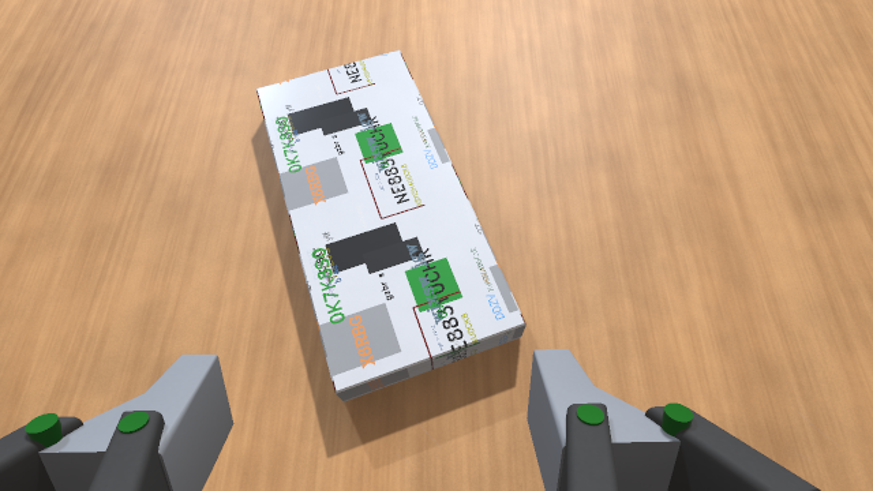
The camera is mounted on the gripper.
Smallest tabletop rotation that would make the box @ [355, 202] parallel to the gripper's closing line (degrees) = 71
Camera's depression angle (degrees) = 63
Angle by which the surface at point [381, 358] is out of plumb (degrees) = 90
